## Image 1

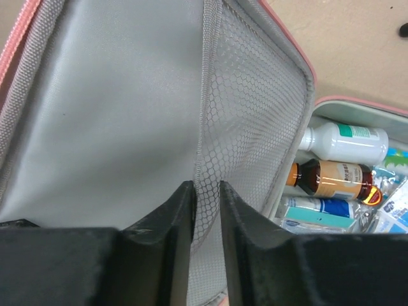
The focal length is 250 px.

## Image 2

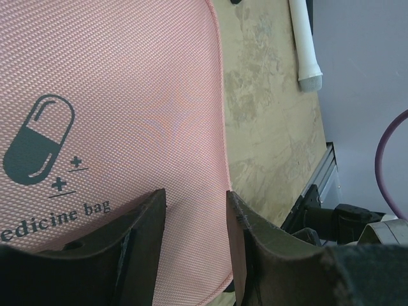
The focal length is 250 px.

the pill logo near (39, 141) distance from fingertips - 8 centimetres
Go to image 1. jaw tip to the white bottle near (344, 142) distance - 21 centimetres
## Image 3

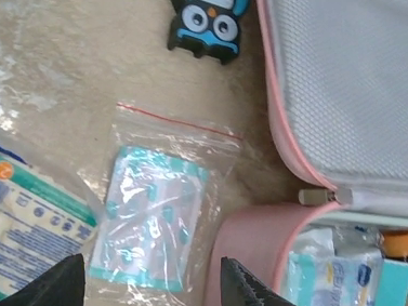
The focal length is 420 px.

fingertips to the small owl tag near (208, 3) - 21 centimetres
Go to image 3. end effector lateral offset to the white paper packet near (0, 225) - 9 centimetres to the left
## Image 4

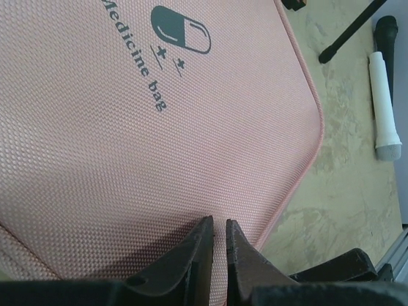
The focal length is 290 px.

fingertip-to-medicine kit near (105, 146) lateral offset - 4 centimetres to the left
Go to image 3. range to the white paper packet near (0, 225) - 24 centimetres
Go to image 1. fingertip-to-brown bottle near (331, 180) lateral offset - 14 centimetres to the right
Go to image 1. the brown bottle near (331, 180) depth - 28 centimetres
